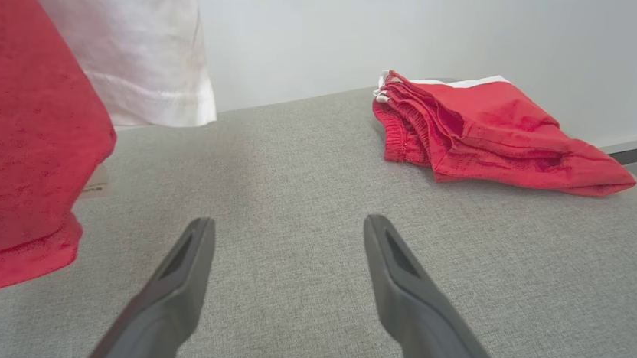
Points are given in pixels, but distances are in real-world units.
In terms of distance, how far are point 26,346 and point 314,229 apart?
0.194m

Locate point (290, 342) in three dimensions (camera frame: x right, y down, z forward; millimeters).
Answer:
(-16, 91, 199)

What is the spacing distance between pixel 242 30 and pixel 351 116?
29.4 cm

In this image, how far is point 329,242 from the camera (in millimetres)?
256

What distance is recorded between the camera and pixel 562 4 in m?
0.676

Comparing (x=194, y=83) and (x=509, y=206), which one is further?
(x=509, y=206)

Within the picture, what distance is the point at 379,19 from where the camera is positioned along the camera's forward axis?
0.641m

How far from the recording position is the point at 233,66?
63.3 centimetres

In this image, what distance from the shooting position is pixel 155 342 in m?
0.066

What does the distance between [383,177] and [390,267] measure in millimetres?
231

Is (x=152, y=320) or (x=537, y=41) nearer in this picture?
(x=152, y=320)

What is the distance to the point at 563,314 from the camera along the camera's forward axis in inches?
8.14

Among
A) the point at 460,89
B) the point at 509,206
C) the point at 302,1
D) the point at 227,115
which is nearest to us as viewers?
the point at 509,206

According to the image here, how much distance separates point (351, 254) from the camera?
0.807 feet

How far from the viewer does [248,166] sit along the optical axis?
0.343 metres

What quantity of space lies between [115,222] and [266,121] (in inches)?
8.25

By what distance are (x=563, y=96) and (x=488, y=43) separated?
0.706 ft

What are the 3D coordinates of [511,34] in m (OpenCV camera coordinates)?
(0.339, -0.254, 0.689)

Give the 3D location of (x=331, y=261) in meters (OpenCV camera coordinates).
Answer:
(0.008, 0.055, 0.242)

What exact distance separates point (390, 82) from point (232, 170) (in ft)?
0.566

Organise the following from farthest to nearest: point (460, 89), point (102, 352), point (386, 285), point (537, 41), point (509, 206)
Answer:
point (537, 41)
point (460, 89)
point (509, 206)
point (386, 285)
point (102, 352)

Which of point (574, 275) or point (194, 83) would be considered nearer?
point (194, 83)

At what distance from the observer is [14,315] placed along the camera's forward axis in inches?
8.60
